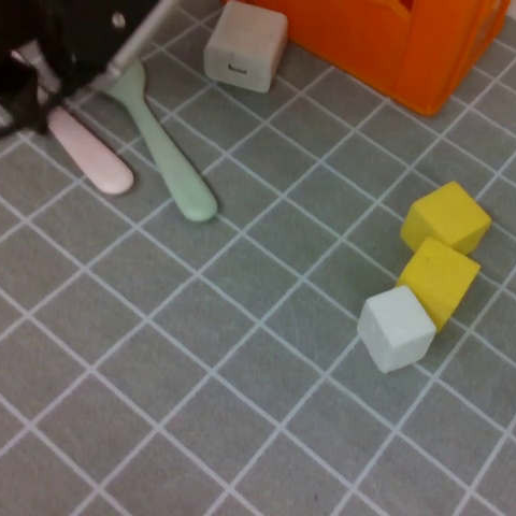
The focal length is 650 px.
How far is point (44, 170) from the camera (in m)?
0.412
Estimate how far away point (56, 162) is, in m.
0.416
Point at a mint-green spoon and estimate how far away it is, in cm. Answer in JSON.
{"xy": [191, 194], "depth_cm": 41.6}
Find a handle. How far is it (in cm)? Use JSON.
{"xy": [108, 172], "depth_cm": 40.9}
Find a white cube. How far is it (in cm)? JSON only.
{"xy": [397, 330], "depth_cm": 34.9}
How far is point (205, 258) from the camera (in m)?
0.399
